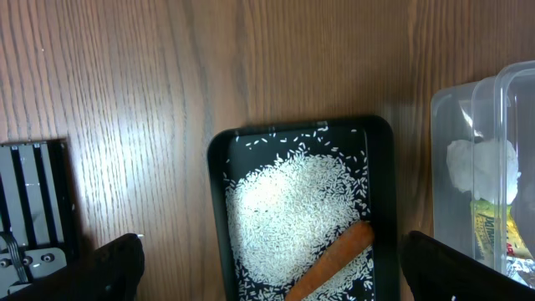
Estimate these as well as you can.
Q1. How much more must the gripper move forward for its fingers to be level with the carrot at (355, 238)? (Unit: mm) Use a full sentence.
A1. The approach depth from the fingertips to the carrot is about 157 millimeters.

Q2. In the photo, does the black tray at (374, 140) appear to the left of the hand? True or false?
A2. false

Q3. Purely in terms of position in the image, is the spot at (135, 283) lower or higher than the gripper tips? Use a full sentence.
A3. The spot at (135, 283) is lower in the image.

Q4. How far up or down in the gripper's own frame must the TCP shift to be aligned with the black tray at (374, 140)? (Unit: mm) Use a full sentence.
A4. The up/down move of the end effector in its own frame that lines it up with the black tray at (374, 140) is 52 millimeters down.

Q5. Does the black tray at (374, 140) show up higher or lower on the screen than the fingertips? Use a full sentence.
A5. In the image, the black tray at (374, 140) appears higher than the fingertips.

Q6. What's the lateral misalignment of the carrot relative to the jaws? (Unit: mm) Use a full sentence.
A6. The lateral move that lines the hand up with the carrot is 96 millimeters to the right.

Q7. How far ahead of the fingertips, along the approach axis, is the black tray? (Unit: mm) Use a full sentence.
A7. Depth-wise, along the approach, the black tray lies in front of the fingers by 209 millimeters.

